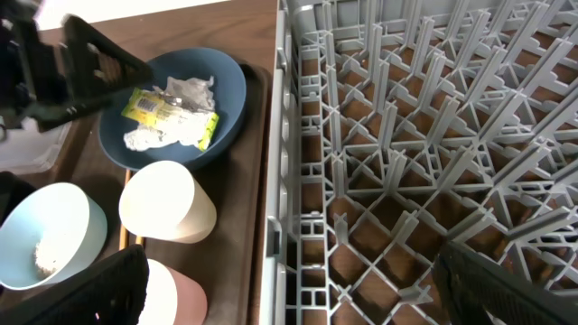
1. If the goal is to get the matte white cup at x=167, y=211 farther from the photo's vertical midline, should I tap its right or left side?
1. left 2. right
2
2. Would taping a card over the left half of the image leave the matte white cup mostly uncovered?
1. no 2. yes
1
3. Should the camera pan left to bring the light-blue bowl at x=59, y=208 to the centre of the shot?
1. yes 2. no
1
